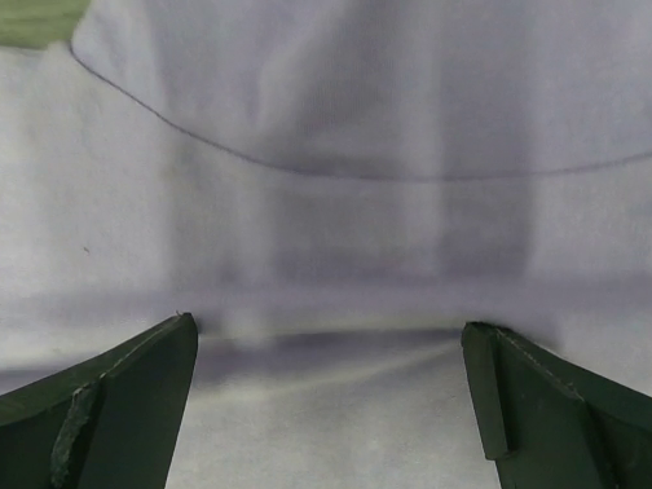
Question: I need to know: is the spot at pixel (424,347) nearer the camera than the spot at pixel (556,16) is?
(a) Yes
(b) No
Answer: b

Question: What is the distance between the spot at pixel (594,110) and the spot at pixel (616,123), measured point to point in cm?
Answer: 0.7 cm

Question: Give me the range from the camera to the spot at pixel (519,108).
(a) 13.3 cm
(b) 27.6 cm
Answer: a

